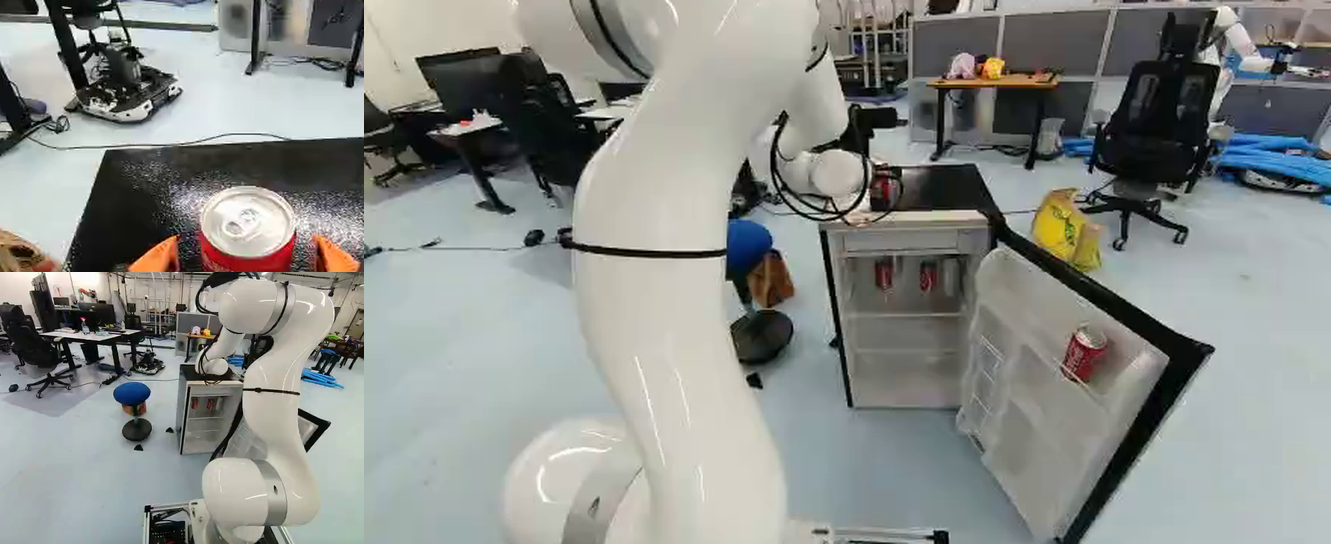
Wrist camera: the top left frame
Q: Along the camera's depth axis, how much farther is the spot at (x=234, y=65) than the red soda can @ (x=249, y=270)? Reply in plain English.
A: Depth difference is 2.77 m.
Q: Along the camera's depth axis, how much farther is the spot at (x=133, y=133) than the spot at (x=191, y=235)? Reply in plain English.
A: Depth difference is 1.75 m.
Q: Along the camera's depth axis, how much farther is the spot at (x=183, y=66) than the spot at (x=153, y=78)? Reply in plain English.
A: Depth difference is 0.59 m.
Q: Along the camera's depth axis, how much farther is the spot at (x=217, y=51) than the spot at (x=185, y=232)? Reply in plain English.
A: Depth difference is 2.98 m.
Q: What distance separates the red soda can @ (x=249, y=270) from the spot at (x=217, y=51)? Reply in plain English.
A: That's roughly 3.27 m.
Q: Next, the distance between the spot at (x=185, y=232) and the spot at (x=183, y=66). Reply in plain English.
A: It comes to 2.76 m.
